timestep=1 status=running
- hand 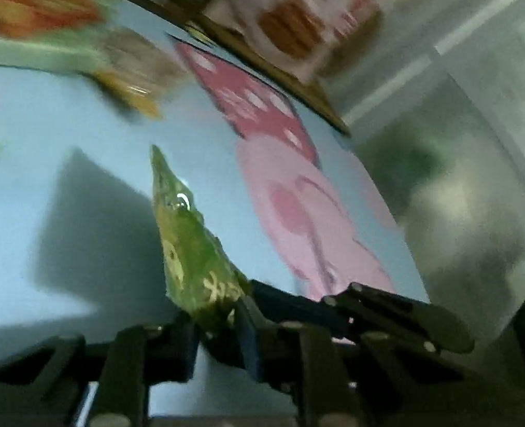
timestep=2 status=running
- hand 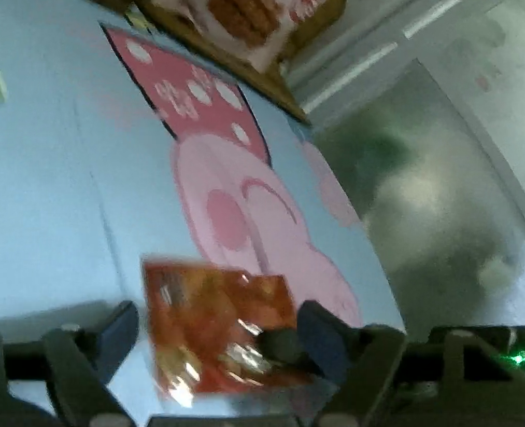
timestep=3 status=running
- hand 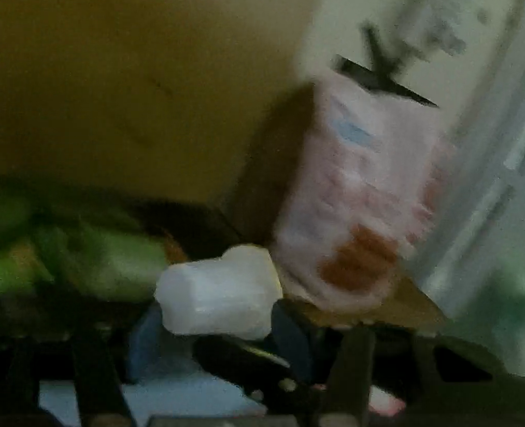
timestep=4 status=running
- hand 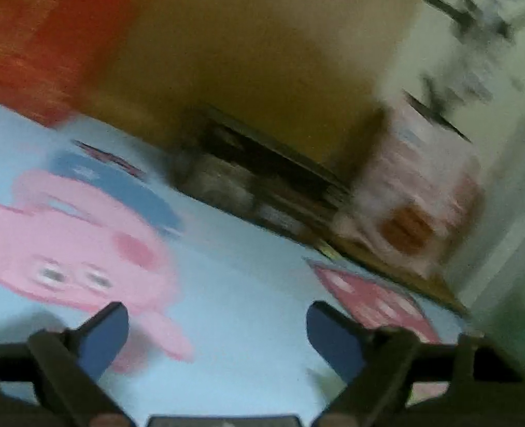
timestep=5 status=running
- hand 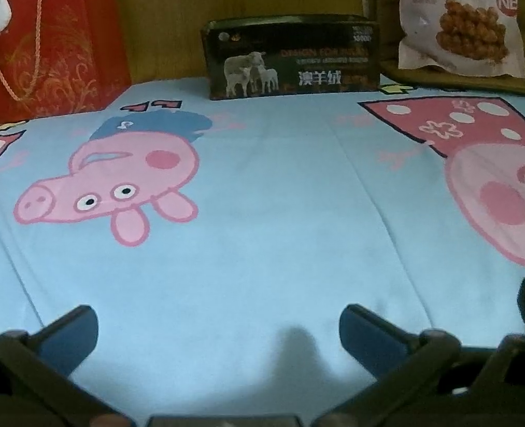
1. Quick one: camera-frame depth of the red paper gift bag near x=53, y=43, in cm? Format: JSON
{"estimate_cm": 38.5}
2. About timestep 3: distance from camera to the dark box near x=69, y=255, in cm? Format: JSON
{"estimate_cm": 20.0}
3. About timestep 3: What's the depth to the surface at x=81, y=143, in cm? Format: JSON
{"estimate_cm": 27.6}
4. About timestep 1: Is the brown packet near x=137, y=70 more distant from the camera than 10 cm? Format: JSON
{"estimate": true}
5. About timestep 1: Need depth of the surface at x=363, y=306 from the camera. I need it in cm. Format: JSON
{"estimate_cm": 20.3}
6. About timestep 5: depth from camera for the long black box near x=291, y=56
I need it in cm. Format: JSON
{"estimate_cm": 39.9}
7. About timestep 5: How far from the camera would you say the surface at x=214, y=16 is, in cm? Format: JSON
{"estimate_cm": 49.7}
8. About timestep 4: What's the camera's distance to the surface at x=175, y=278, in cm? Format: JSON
{"estimate_cm": 25.8}
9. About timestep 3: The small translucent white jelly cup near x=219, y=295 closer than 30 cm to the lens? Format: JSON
{"estimate": true}
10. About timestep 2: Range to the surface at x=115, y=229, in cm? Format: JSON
{"estimate_cm": 17.5}
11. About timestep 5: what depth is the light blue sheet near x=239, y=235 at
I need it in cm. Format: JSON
{"estimate_cm": 23.2}
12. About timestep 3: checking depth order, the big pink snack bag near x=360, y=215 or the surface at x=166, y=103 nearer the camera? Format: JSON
{"estimate": "surface at x=166, y=103"}
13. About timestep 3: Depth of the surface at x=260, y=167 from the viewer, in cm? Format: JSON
{"estimate_cm": 39.1}
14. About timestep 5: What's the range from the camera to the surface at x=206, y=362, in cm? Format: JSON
{"estimate_cm": 16.3}
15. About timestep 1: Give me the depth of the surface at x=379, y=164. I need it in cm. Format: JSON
{"estimate_cm": 71.7}
